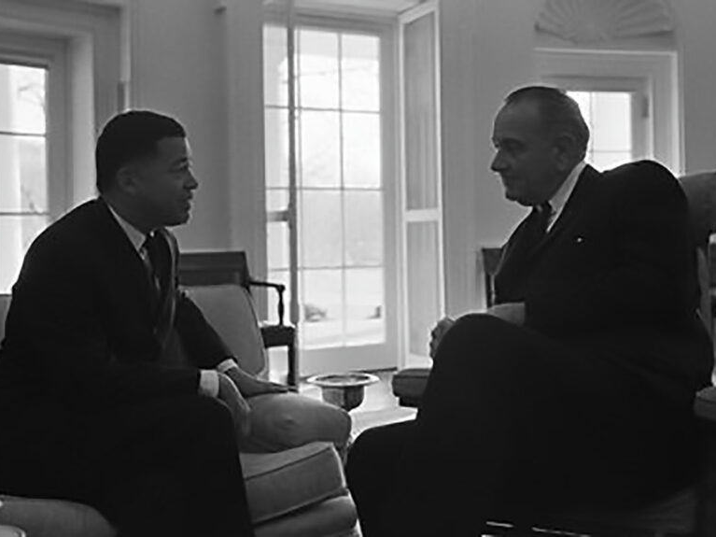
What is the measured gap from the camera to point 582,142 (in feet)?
6.62

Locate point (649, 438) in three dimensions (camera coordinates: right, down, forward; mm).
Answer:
(517, 301, 1721)

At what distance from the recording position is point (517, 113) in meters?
2.01

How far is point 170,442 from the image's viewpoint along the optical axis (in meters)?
1.85

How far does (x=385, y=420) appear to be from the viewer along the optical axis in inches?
202

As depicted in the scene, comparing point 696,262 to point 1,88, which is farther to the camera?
point 1,88

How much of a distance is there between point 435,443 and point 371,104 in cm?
514

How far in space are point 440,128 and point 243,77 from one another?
134 cm

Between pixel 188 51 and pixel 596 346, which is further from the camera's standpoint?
pixel 188 51

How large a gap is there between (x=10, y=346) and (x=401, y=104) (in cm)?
486

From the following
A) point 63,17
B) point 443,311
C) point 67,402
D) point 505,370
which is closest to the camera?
point 505,370

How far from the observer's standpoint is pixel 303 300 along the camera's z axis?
636 cm

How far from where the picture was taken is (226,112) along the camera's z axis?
563 cm

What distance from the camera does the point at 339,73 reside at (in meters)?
6.48

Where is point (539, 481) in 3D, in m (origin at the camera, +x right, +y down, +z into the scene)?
(0.32, 0.38, 1.72)

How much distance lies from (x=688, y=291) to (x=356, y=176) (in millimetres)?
4795

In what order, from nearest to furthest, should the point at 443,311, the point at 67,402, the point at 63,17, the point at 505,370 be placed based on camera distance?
1. the point at 505,370
2. the point at 67,402
3. the point at 63,17
4. the point at 443,311

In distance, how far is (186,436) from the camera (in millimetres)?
1846

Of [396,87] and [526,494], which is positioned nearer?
[526,494]

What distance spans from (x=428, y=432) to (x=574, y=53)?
225 inches

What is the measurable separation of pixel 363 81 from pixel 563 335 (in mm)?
4954

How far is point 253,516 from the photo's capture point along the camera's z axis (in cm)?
201

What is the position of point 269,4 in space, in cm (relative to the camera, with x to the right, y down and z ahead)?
(-50, -149, 555)
